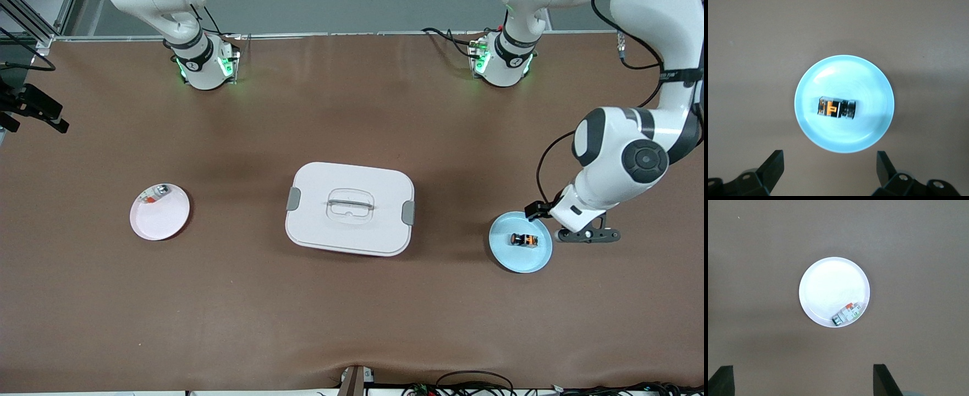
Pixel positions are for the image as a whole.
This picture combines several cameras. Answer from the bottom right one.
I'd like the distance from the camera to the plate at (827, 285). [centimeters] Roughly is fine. 63 cm
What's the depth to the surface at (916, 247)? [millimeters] 634 mm
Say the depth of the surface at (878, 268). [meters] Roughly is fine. 0.63 m
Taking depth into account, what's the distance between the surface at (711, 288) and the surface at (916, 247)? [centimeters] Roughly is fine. 56 cm
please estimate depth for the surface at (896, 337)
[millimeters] 659 mm
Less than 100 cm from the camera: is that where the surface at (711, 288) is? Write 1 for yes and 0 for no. 1
